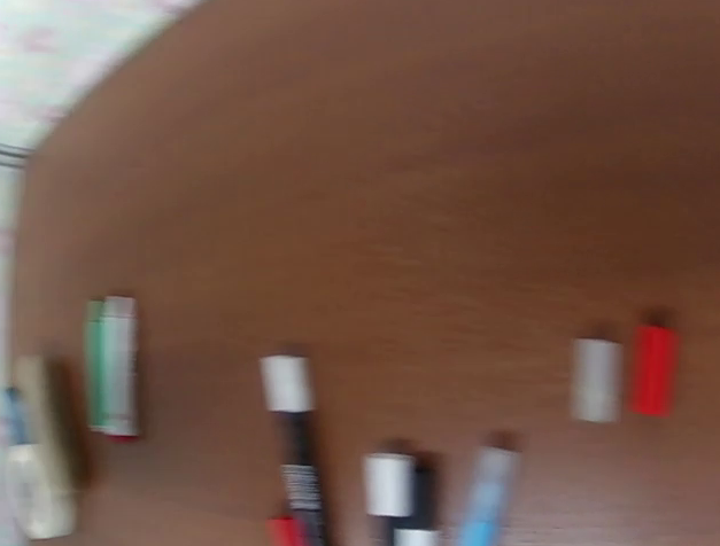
Which one is deeper in the image, the white cap at (288, 384) or the tape roll at (37, 466)? the tape roll
Depth reading at pixel (238, 68)? ~354 millimetres
Range to pixel (544, 291)? ~220 millimetres
